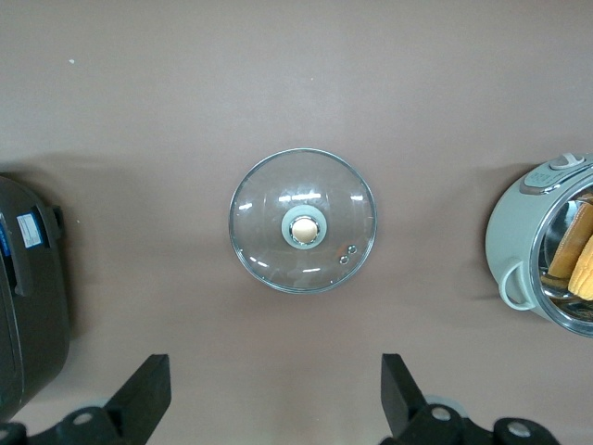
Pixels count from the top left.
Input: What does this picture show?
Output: It shows a clear round lid between a dark object and a pale green pot holding corn, with black gripper fingers at the bottom edge.
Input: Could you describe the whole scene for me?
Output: A round, clear lid with a pale knob lies in the middle of a plain surface. To the right, partly cut off, is a pale green pot with yellow corn in it, and at the left edge is a dark object with a small light label. Two black gripper fingers reach in from the bottom.
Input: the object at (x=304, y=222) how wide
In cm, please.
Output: 23.8 centimetres
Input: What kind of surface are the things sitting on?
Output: They're on a plain, smooth, greyish-beige surface.
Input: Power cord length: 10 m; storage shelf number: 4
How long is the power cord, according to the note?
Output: The power cord is 10 m long.
